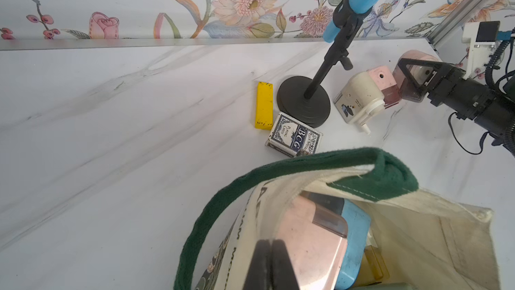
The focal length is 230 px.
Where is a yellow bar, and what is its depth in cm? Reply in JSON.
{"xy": [264, 88], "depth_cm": 44.3}
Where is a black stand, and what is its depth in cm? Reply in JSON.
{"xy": [304, 100], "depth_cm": 45.0}
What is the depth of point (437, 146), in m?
0.517
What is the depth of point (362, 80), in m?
0.439
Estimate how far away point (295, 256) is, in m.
0.144
